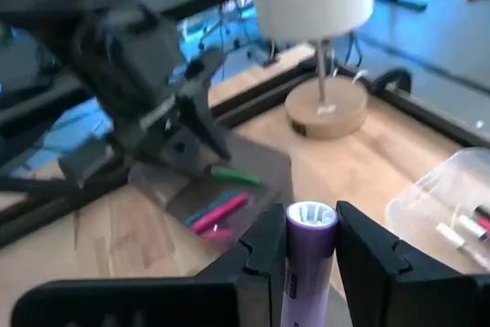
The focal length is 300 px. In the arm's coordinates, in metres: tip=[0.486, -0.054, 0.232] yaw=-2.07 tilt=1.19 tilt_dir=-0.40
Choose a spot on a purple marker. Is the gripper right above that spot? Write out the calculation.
Purple marker: pixel (309, 238)
Going straight down, the gripper lands at: (313, 214)
Gap right in the picture ≈ 0.000 m
Gap up in the picture ≈ -0.017 m
Picture right, in the arm's axes = (cos(yaw), sin(yaw)) = (cos(-2.07), sin(-2.07)) = (-0.479, -0.878)
Picture up, in the arm's axes = (-sin(yaw), cos(yaw)) = (0.878, -0.479)
Move = gap right · picture right + gap up · picture up = 0.000 · (-0.479, -0.878) + (-0.017) · (0.878, -0.479) = (-0.015, 0.008) m
Target = tip + move = (0.486, -0.054) + (-0.015, 0.008) = (0.471, -0.046) m
Distance to move = √((-0.015)² + 0.008²) = 0.017 m
Lined up (within 0.02 m)? 0.017 < 0.02, so yes
